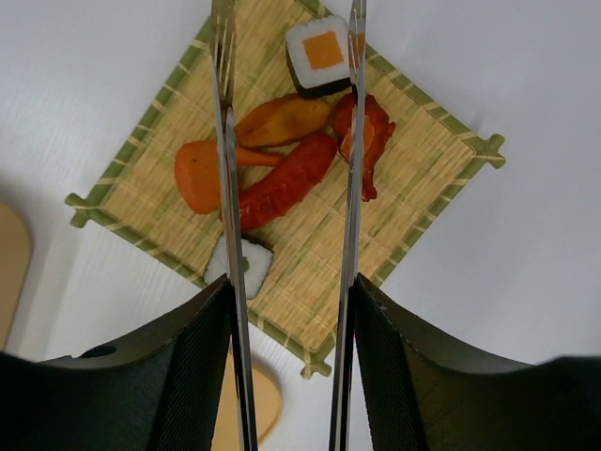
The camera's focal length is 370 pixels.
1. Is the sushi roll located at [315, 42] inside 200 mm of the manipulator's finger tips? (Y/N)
Y.
